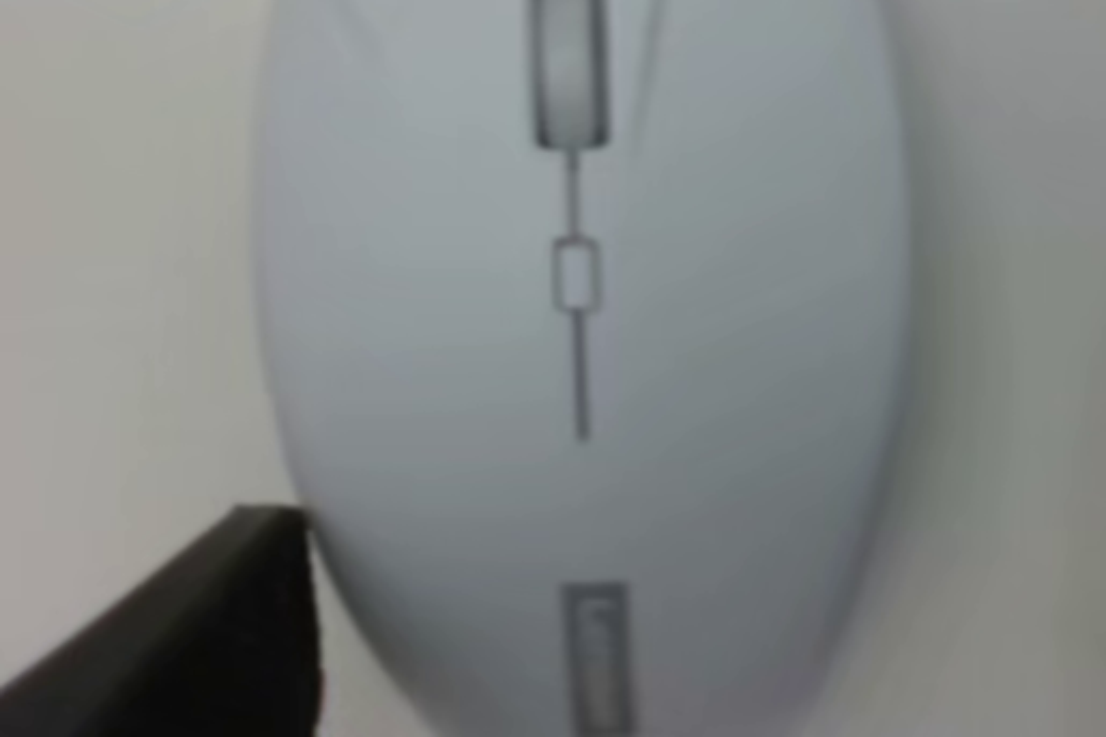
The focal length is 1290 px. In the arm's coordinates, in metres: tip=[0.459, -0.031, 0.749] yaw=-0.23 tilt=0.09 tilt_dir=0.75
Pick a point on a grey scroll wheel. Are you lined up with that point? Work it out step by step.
Grey scroll wheel: at (570, 56)
Spot straight below the gripper: (731, 552)
Offset right in the image ≈ -0.014 m
Offset up in the image ≈ 0.046 m
Image right, in the arm's axes = (cos(yaw), sin(yaw)) = (cos(-0.23), sin(-0.23)) = (0.974, -0.228)
Image up, in the arm's axes = (-sin(yaw), cos(yaw)) = (0.228, 0.974)
Move = offset right × image right + offset up × image up = -0.014 × (0.974, -0.228) + 0.046 × (0.228, 0.974) = (-0.003, 0.048) m
New position = tip + move = (0.459, -0.031) + (-0.003, 0.048) = (0.456, 0.017) m
Length of the move = √((-0.003)² + 0.048²) = 0.048 m
Lined up (within 0.02 m)? 0.048 ≥ 0.02, so no
